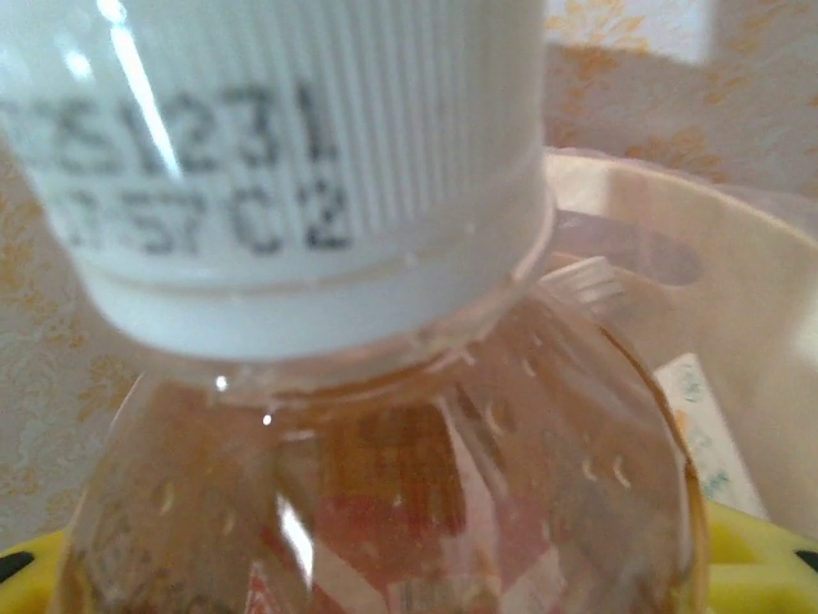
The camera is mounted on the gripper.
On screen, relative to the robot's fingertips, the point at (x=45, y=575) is lower.
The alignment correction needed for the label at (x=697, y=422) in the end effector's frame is 11.8 centimeters to the right and 5.9 centimeters down.
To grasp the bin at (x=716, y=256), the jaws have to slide right.
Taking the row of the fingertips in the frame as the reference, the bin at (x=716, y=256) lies above it.
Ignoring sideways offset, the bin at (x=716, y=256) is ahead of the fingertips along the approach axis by 12.5 centimeters.
